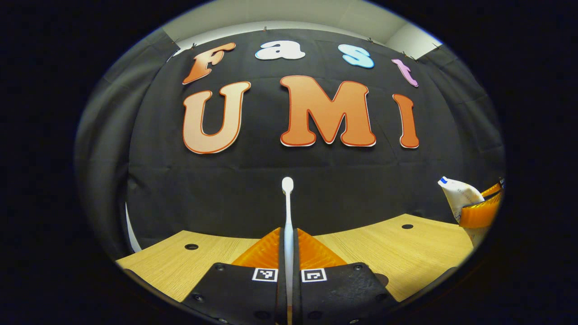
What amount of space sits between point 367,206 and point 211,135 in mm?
740

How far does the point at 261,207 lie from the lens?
1.825 ft

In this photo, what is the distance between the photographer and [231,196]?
547 mm

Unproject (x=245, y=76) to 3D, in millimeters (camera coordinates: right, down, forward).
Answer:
(-187, -465, 497)

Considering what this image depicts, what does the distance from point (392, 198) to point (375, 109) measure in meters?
0.478

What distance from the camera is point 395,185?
22.41 inches

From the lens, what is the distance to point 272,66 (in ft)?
1.631

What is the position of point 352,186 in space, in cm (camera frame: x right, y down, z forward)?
(25.5, 6.9, 56.3)

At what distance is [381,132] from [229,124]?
62.2cm

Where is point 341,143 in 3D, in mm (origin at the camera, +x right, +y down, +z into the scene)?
(201, -121, 542)

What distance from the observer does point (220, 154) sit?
0.527m

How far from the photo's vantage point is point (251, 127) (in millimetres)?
519

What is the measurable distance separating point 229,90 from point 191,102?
198 millimetres

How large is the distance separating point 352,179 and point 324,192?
127 millimetres

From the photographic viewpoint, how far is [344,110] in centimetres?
52.0

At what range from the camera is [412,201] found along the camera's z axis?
589 millimetres

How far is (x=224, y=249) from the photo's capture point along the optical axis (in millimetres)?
455

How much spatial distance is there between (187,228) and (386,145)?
102.7cm
